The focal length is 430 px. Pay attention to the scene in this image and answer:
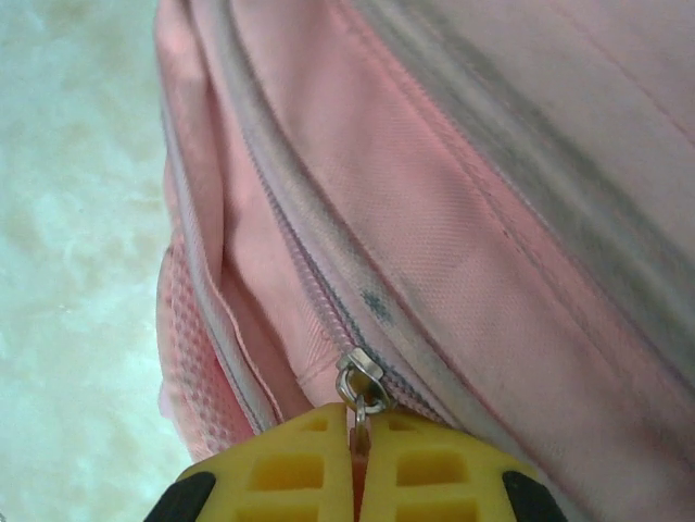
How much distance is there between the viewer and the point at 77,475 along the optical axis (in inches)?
7.45

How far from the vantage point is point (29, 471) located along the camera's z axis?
0.193 m

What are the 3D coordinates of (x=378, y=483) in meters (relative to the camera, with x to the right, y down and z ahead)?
(0.004, 0.032, 0.062)

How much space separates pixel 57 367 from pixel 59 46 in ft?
0.508

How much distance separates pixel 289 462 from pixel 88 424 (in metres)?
0.165

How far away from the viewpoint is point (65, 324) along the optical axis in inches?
7.69

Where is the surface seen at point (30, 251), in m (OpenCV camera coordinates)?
(-0.150, -0.007, 0.201)

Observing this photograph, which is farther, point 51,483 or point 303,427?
point 51,483

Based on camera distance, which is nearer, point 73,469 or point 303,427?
point 303,427

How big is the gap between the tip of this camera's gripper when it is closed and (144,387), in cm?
13.2

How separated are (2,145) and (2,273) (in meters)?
0.063

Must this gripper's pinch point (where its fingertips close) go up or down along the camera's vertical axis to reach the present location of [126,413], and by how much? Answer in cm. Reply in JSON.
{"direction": "down", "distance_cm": 3.0}

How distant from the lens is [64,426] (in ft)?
0.629

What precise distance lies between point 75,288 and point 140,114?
0.283 feet

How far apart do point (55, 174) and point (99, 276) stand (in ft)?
0.181

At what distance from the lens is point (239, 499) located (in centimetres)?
5.8

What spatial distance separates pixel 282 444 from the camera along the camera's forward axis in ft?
0.238

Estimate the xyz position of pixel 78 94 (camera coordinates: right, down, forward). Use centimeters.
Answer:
(-13.0, -8.3, 20.4)

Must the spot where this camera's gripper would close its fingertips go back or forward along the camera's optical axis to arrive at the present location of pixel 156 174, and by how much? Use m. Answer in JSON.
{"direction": "forward", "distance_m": 0.100}

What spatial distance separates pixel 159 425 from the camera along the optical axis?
186 millimetres

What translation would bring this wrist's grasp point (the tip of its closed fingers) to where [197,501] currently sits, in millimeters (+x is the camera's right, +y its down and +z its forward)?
(-21, -4, -36)

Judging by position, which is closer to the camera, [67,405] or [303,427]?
[303,427]

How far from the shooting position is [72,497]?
0.189m

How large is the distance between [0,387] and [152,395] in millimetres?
77

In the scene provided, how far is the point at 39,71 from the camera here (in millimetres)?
208
